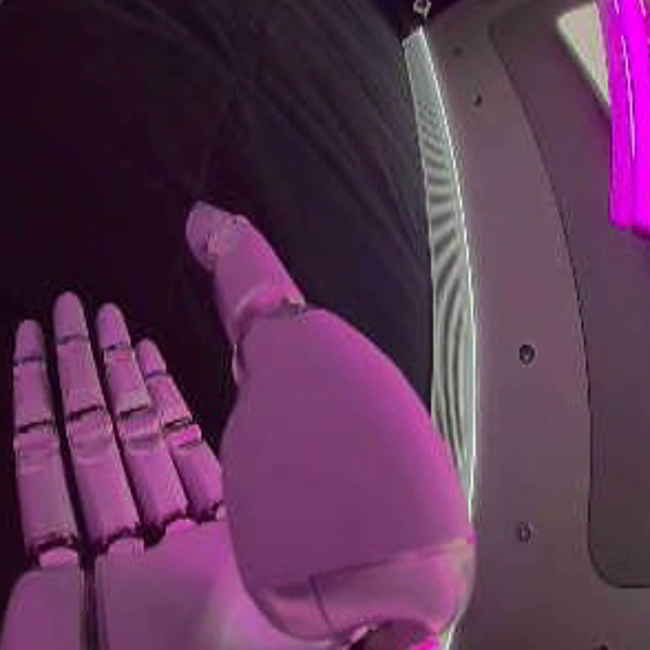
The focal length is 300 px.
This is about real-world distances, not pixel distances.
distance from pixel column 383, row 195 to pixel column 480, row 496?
1.34 metres

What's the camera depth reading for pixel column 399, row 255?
1.42 metres

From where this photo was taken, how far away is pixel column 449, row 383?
1.61 metres

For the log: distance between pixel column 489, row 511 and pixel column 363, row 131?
1.64 metres

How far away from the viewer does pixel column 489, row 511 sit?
1.41 metres

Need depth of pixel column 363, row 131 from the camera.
1.29 metres

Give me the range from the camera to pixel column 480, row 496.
1.46 metres

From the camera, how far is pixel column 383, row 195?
1.37 metres

